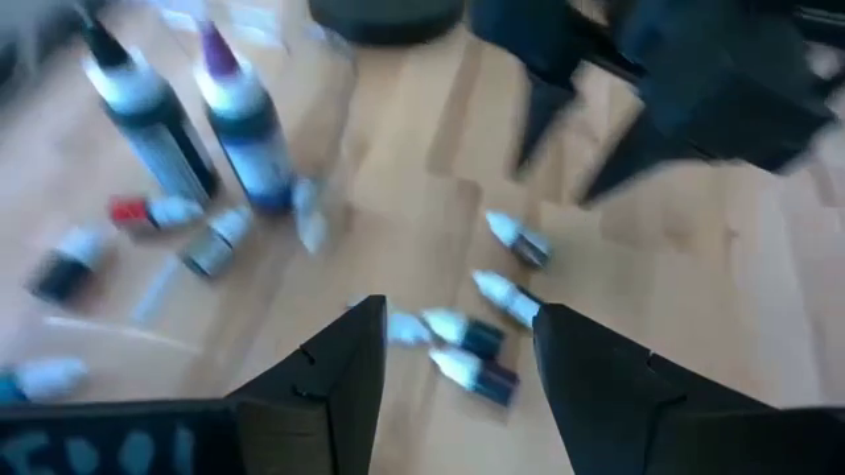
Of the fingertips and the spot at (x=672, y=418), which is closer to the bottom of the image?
The spot at (x=672, y=418).
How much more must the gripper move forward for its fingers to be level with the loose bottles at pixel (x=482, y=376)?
9.0 cm.
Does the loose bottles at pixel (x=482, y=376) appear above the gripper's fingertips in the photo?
No.
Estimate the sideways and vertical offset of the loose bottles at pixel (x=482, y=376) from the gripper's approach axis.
1.9 cm right / 8.8 cm down.
